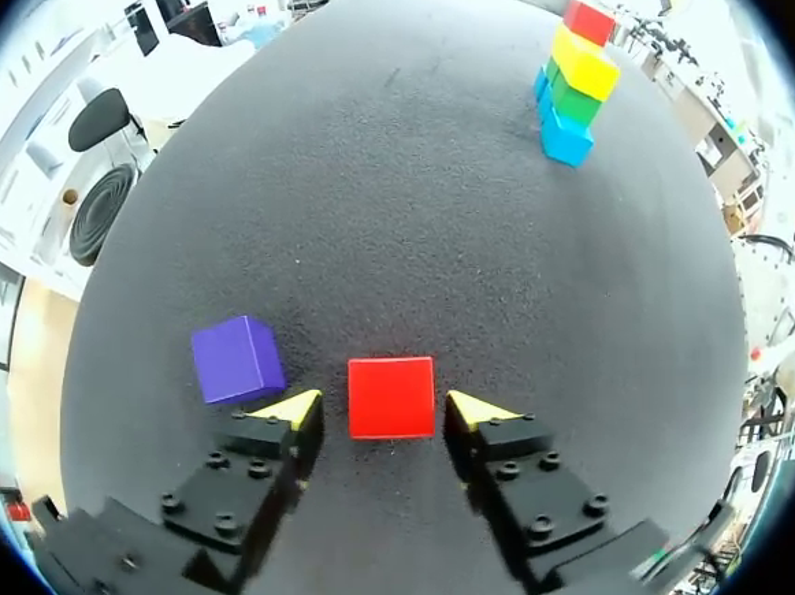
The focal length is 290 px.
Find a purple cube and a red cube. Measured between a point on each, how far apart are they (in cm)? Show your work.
Purple cube: pixel (237, 359), depth ≈ 10.3 cm
Red cube: pixel (389, 389), depth ≈ 10.0 cm
Difference across the image ≈ 6.1 cm
Depth difference = 10.3 - 10.0 = 0.3 cm
Distance = √(difference across the image² + depth difference²) = √(6.1² + 0.3²) = 6.1 cm
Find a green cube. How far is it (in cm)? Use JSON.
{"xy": [571, 103], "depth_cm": 13.7}
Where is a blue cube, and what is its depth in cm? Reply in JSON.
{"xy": [568, 140], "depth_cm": 15.5}
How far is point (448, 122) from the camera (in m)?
0.185
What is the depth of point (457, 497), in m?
0.108
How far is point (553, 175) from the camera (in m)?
0.171
